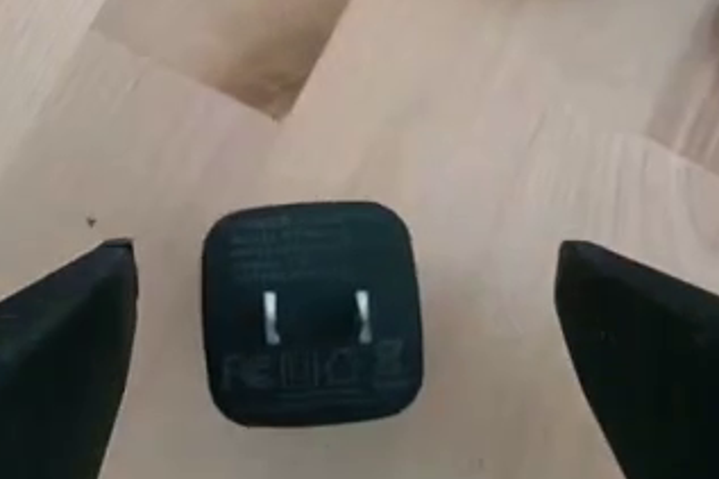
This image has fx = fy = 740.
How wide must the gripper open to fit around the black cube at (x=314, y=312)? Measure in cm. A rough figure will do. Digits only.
3
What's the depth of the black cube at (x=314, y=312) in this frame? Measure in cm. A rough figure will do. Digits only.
10
